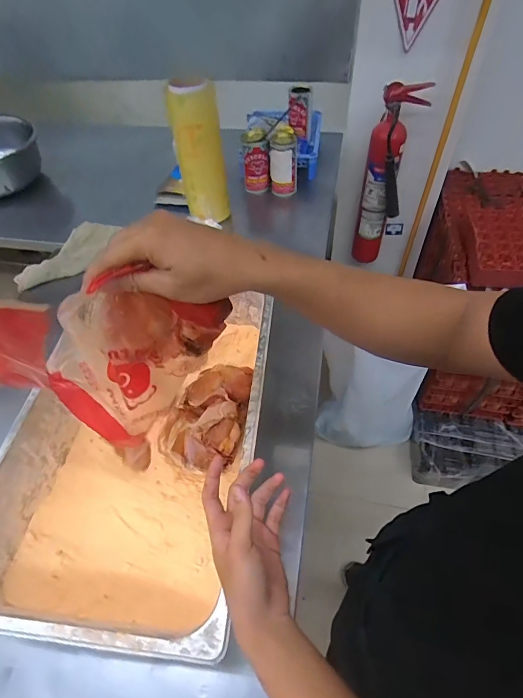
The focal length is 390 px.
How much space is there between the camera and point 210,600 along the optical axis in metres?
0.457

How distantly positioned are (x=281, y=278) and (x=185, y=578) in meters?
0.400

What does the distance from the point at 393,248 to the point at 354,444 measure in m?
0.903

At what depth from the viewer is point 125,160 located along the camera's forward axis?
1.199 m

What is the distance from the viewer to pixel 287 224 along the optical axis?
4.030 ft

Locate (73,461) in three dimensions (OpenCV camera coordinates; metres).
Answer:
(-0.296, 0.178, 0.614)

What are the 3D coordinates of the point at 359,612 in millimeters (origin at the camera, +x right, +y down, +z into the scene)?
(107, 288, 426)

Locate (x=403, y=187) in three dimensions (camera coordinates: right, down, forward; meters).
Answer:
(0.546, -0.617, 1.492)

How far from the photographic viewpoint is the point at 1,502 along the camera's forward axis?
19.59 inches

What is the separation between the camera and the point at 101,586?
49.9 centimetres

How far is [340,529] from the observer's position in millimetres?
1348

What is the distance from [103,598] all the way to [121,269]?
0.423 metres

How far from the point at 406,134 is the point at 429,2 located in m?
0.347

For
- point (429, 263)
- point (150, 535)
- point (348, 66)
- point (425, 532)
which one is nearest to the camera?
point (425, 532)

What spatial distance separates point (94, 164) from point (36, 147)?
0.174 metres

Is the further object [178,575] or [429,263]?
[429,263]

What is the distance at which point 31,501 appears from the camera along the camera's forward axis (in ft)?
1.841

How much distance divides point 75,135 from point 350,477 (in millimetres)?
1504

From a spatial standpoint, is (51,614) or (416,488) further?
(416,488)

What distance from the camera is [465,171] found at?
152.1 centimetres

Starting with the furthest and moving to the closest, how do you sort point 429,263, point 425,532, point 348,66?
point 429,263
point 348,66
point 425,532

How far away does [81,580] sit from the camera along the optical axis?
505 mm
